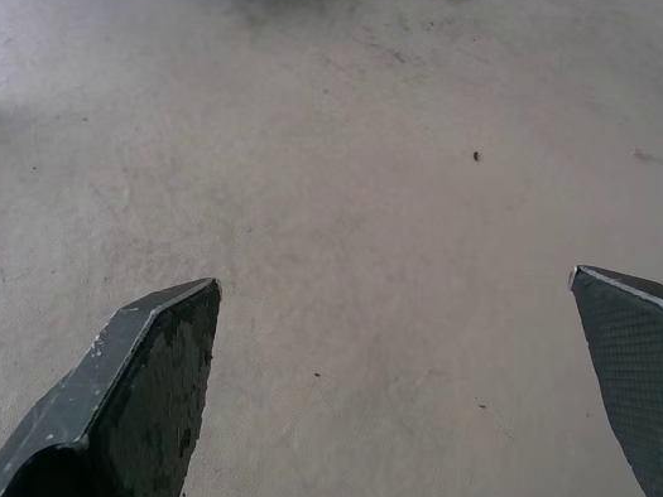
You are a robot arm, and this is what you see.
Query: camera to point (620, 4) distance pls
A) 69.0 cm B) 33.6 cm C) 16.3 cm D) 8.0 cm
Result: B)
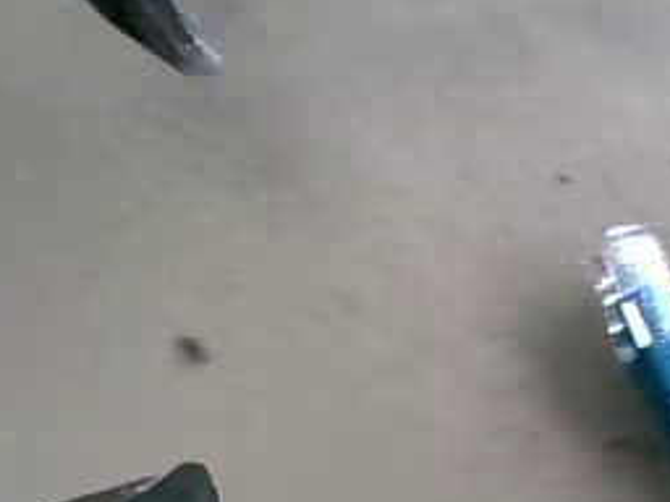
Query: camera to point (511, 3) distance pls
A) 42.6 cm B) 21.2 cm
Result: B)
